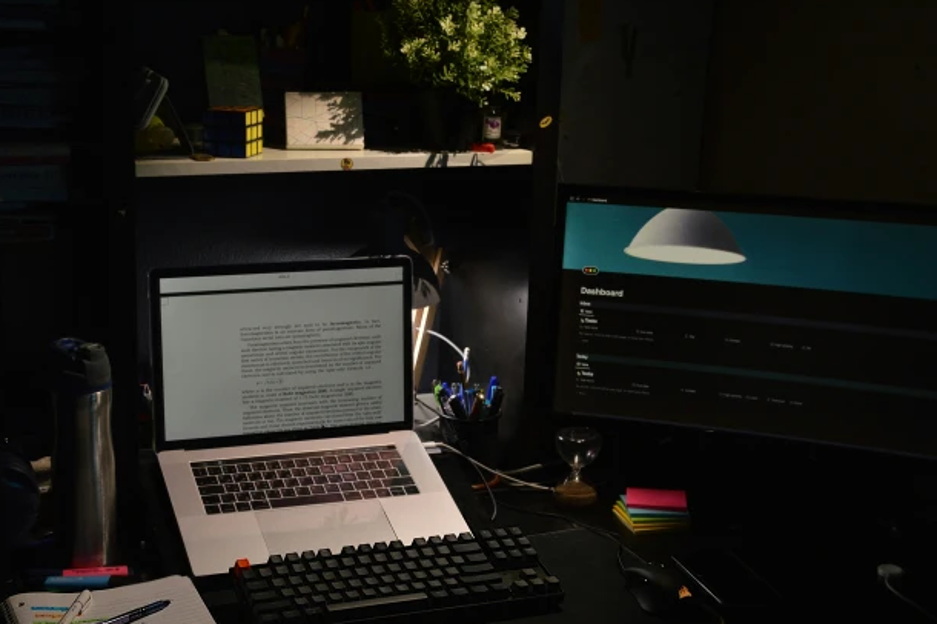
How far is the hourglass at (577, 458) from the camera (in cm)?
185.7
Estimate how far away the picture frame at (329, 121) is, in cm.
182.7
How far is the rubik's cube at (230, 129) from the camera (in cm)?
173.5
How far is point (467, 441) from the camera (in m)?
1.949
